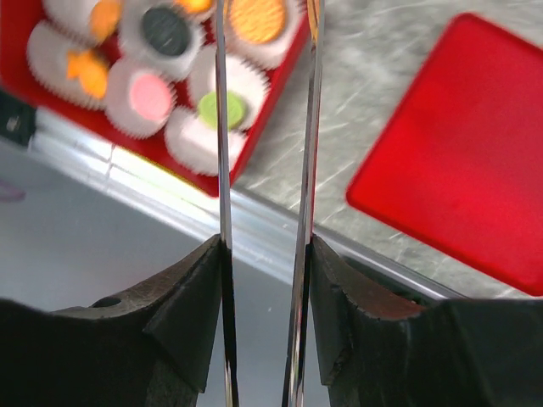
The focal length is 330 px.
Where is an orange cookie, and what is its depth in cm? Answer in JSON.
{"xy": [257, 20], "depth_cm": 29.3}
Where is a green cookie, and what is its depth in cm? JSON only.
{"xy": [208, 102], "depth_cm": 32.7}
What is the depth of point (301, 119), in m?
0.34
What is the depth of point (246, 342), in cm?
50.6
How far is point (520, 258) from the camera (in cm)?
35.5
